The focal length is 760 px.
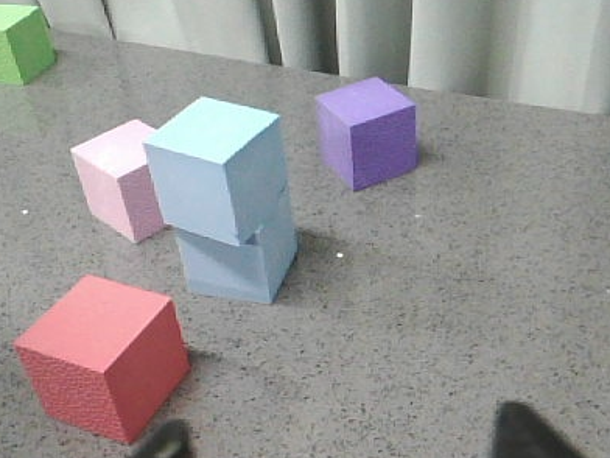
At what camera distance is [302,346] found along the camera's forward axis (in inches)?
18.84

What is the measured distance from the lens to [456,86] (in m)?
0.745

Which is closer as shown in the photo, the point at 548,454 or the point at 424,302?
the point at 548,454

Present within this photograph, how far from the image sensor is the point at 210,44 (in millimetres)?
839

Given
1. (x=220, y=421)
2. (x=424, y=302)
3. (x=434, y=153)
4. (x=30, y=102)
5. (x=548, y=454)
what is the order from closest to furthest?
(x=548, y=454)
(x=220, y=421)
(x=424, y=302)
(x=434, y=153)
(x=30, y=102)

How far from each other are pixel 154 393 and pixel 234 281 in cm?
9.9

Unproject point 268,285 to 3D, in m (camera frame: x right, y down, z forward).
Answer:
(-0.024, 0.037, 0.503)

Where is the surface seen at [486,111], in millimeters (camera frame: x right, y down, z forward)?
(166, -107, 698)

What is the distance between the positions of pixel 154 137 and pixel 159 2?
437 mm

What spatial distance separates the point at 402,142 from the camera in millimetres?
609

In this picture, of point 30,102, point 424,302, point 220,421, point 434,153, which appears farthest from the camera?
point 30,102

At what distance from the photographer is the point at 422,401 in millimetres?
436

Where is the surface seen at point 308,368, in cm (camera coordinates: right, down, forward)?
(0.2, 8.5, 46.4)

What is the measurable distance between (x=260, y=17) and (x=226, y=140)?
397 millimetres

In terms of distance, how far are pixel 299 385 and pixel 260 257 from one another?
0.087m

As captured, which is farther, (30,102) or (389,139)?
(30,102)

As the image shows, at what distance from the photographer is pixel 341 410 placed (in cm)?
43.6

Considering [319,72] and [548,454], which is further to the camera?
[319,72]

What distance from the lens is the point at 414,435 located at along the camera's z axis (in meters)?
0.418

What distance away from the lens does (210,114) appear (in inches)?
18.73

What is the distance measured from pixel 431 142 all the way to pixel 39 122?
37.1 cm

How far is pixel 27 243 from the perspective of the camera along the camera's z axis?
59.1cm

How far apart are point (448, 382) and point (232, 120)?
0.202m
